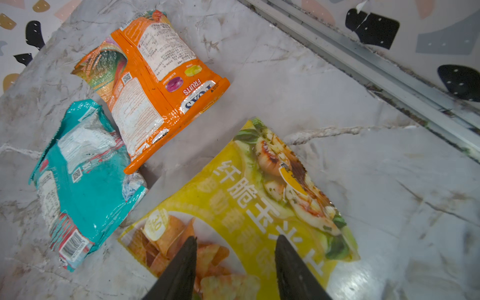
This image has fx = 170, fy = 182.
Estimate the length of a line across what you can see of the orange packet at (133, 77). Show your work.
Physical size ≈ 13.7 cm
Edges: (103, 41), (180, 131)
Apparent size = √((180 - 103)² + (131 - 41)²) = 118 px
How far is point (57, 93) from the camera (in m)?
0.273
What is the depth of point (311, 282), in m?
0.063
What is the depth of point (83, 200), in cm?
17.2
